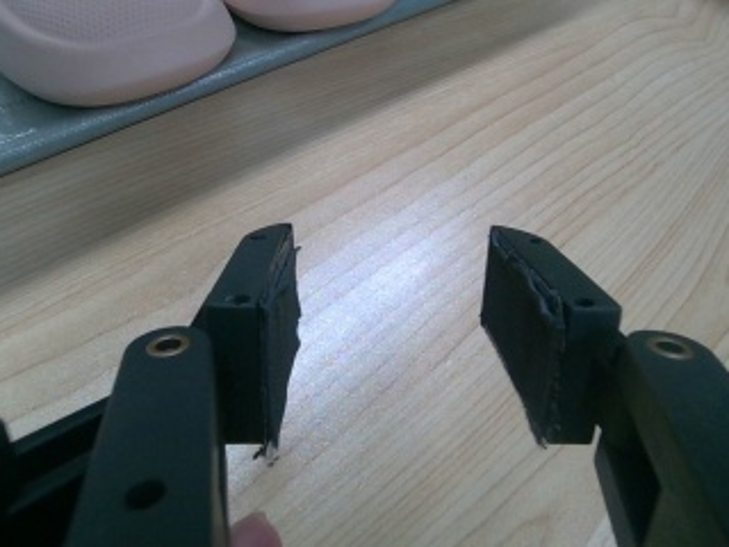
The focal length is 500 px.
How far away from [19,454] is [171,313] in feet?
0.316

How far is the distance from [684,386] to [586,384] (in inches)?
0.69

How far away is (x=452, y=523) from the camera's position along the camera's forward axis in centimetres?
14.2

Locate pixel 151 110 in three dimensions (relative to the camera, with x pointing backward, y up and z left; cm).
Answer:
(-19.4, 6.4, 8.4)

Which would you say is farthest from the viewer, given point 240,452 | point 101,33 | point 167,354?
point 101,33

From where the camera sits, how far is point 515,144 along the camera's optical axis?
0.231 m

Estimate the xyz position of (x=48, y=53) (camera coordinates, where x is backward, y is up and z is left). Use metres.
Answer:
(-0.161, 0.072, 0.104)

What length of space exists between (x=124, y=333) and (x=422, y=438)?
0.320ft

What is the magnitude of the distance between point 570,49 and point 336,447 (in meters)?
0.259

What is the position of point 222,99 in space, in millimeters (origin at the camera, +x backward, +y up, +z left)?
(-209, 74, 61)

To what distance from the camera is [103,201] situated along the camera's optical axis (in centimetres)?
17.3

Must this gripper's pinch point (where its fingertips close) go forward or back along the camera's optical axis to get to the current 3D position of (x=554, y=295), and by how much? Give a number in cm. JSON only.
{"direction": "back", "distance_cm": 2.6}

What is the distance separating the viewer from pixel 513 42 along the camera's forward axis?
27.5 centimetres

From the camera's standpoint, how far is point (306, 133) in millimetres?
209

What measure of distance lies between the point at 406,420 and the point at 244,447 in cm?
4.9

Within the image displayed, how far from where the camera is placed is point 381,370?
16.1 cm

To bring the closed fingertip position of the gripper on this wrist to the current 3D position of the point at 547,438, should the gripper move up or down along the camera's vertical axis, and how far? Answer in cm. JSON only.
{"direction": "down", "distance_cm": 3.3}

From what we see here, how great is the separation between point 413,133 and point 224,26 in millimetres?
89

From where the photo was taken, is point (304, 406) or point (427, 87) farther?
point (427, 87)

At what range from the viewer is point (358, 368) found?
16.0 cm

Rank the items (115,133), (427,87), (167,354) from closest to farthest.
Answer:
(167,354), (115,133), (427,87)

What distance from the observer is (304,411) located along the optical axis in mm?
150

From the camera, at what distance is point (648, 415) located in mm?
64

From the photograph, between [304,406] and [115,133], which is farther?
[115,133]

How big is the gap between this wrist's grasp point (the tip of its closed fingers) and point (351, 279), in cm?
7.0

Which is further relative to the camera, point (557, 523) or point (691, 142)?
point (691, 142)

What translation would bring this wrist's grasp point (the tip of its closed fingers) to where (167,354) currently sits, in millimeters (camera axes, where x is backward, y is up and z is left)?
(34, -17, 33)
